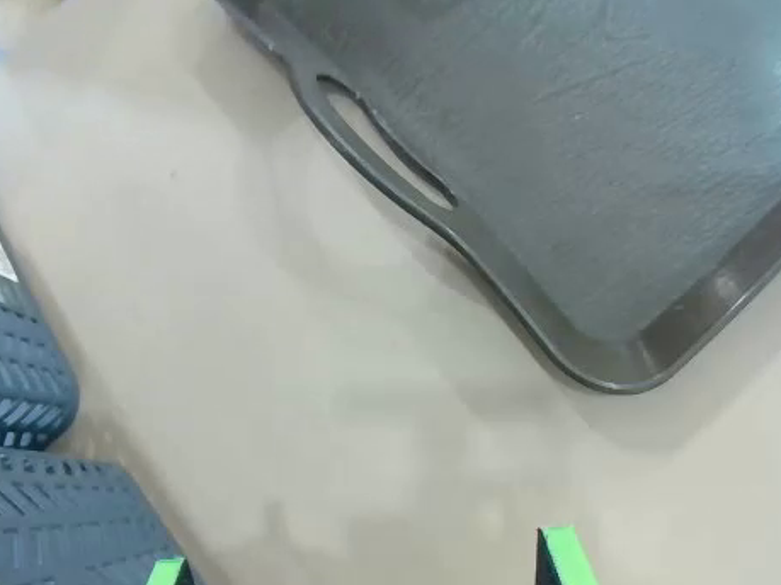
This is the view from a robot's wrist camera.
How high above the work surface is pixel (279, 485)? 0.000 meters.
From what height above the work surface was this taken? 0.247 meters.
